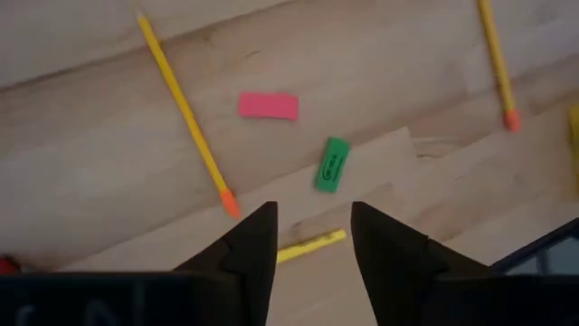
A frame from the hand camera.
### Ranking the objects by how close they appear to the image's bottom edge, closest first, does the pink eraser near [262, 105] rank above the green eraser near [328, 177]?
No

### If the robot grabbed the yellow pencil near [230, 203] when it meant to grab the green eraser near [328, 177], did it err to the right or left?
Left

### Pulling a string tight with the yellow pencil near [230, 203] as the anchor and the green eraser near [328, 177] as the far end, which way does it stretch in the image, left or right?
Right

